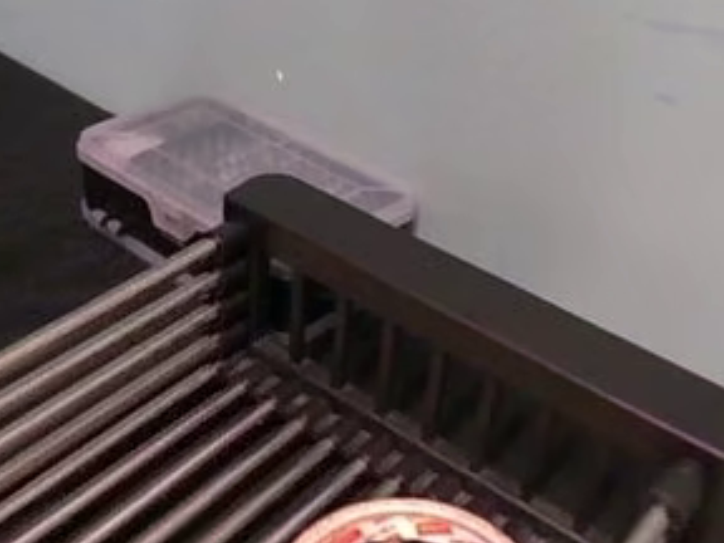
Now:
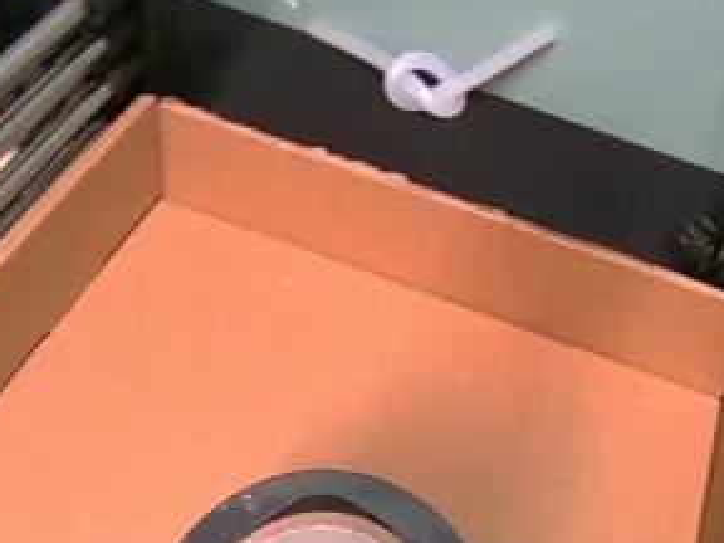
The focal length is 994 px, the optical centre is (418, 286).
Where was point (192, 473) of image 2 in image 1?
out of view
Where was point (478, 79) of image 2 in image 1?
out of view
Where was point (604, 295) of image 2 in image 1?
out of view
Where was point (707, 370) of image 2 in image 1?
out of view
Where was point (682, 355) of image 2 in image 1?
out of view
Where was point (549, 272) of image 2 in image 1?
out of view
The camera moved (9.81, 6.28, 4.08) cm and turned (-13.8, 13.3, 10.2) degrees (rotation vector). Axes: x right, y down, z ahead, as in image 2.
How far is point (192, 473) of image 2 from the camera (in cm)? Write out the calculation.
Same point in image 1: out of view, so can't triangulate
Estimated depth ≈ 25.8 cm
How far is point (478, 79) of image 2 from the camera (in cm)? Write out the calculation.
Same point in image 1: out of view, so can't triangulate
Estimated depth ≈ 36.9 cm
